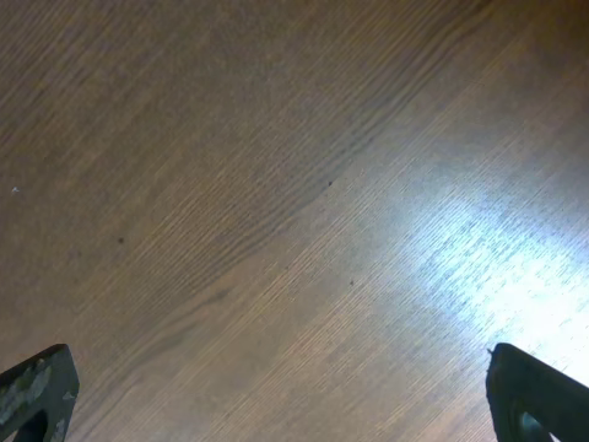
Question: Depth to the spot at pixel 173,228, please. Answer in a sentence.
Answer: The spot at pixel 173,228 sits about 286 millimeters away.

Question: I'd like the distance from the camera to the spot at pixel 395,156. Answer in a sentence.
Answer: I'd say 297 millimeters.

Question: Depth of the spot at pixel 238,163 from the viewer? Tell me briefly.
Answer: Roughly 283 millimeters from the viewpoint.

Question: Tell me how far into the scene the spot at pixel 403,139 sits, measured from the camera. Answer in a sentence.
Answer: I'd say 296 millimeters.

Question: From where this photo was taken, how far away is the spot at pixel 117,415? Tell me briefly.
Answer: Depth: 309 millimeters.

